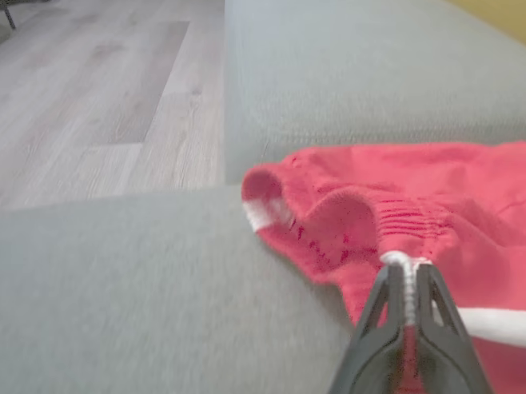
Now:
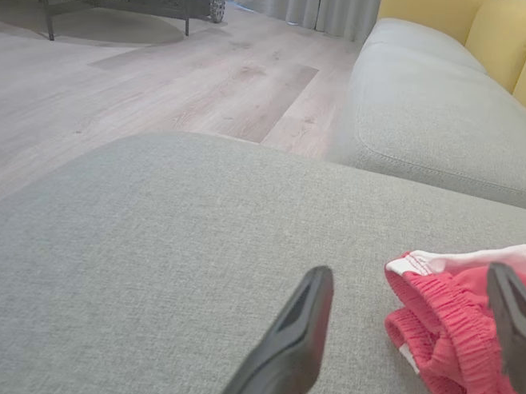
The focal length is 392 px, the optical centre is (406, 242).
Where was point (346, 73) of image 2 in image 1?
[220, 18]
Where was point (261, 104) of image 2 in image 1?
[131, 89]
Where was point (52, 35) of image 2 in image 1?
out of view
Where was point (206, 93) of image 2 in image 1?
[58, 98]
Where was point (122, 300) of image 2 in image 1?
out of view
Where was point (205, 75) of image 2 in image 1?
[50, 73]
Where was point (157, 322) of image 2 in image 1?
out of view
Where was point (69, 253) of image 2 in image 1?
out of view
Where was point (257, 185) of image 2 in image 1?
[74, 325]
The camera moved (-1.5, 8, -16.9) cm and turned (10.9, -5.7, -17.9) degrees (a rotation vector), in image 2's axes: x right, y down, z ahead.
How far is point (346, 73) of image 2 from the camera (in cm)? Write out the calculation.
Same point in image 1: (220, 18)
Lens distortion: too large to triangulate
Depth ≈ 241.8 cm
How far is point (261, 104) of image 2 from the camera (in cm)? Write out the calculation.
Same point in image 1: (131, 89)
Lens distortion: too large to triangulate
Depth ≈ 156.2 cm
